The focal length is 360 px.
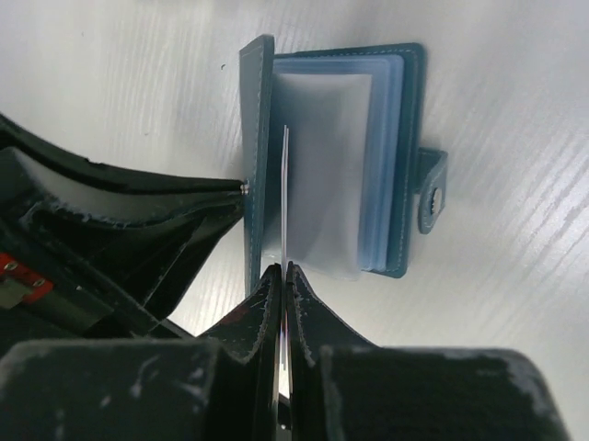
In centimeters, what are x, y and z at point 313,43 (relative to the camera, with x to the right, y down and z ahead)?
(0.9, -8.2, 16.3)

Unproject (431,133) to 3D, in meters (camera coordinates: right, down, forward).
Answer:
(0.058, -0.038, 0.153)

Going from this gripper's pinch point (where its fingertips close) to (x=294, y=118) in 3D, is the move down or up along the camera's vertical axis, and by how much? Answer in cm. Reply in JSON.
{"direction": "up", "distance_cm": 6.5}

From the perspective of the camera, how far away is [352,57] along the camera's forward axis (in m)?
0.149

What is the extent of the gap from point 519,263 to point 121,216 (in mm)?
158

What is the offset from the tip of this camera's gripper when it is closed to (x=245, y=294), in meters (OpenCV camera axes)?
(-0.026, 0.022, 0.066)

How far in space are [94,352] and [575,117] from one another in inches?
6.48

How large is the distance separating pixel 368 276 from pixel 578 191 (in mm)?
95

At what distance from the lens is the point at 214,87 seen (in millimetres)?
191

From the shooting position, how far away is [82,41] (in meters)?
0.221

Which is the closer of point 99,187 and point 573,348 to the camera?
point 99,187

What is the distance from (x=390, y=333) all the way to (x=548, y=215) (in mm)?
93

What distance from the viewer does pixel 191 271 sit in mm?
178

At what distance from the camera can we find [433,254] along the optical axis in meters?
0.168

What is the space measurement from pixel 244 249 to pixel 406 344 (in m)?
0.099

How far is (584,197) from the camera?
0.137 meters

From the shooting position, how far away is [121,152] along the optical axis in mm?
234

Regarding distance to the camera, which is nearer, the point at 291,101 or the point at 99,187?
the point at 99,187

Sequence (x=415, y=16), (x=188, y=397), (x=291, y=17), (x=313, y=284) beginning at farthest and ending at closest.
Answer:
(x=313, y=284)
(x=291, y=17)
(x=415, y=16)
(x=188, y=397)

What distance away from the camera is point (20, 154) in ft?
0.305

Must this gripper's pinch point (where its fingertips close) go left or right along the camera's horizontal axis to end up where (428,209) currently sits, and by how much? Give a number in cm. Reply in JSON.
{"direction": "right", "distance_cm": 6.3}

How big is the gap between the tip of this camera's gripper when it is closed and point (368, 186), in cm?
5.0

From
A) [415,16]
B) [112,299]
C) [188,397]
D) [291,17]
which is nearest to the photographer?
[188,397]

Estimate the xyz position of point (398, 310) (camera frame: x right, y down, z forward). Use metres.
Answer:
(0.053, 0.045, 0.184)

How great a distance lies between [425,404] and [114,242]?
121 millimetres

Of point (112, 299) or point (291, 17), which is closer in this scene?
point (112, 299)

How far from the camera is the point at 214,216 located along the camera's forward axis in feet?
0.577
